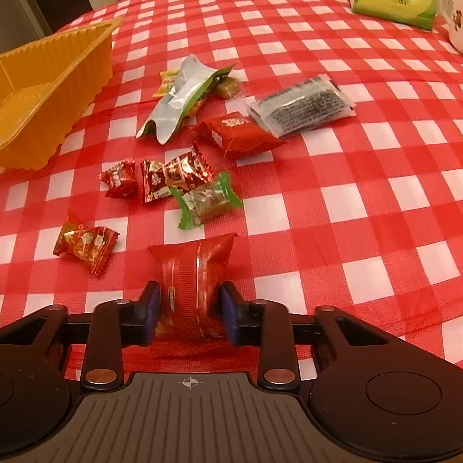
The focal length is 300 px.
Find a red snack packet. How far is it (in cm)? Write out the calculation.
Location: (190, 272)
Opposite edges: (192, 241), (200, 340)
Size in pixels = √((200 − 192)² + (340 − 241)²) = 99 px
Physical size ≈ 4.5 cm
Distance from the camera = focal length × physical size / size in pixels = 300 × 4.5 / 99 = 13.6 cm
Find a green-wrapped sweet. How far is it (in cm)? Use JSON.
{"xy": [209, 201], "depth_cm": 19.2}
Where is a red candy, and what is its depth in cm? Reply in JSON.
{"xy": [87, 243], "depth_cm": 19.4}
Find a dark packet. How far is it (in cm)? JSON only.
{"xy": [302, 105], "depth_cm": 21.1}
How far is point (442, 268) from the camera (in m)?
0.14
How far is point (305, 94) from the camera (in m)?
0.21
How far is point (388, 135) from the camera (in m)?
0.20
